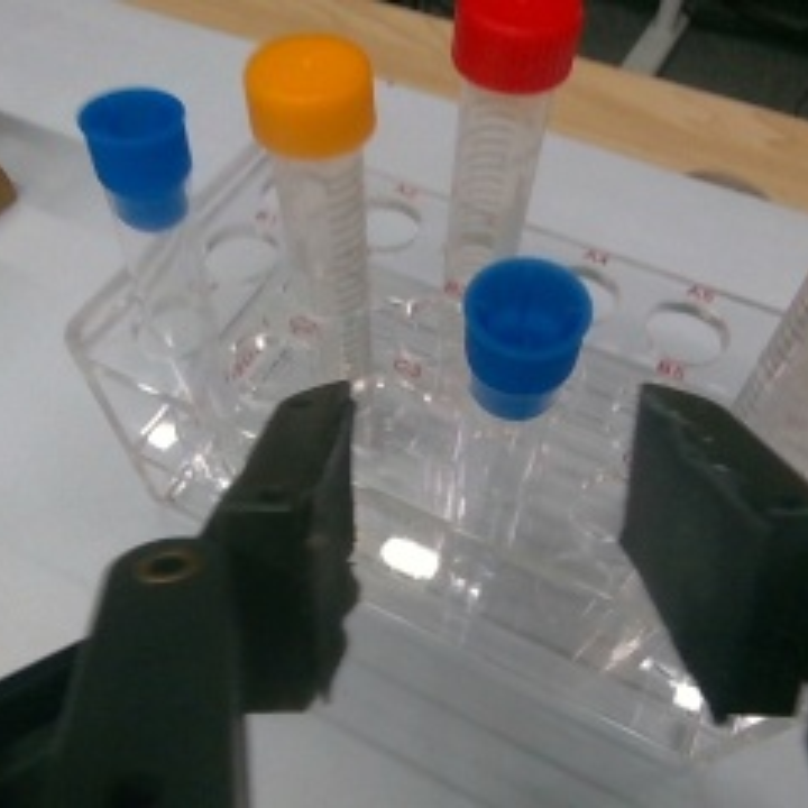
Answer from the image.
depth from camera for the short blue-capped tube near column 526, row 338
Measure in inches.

3.7 inches.

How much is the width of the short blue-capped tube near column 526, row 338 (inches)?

0.6 inches.

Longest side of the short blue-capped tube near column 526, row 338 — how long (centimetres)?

2.2 centimetres.

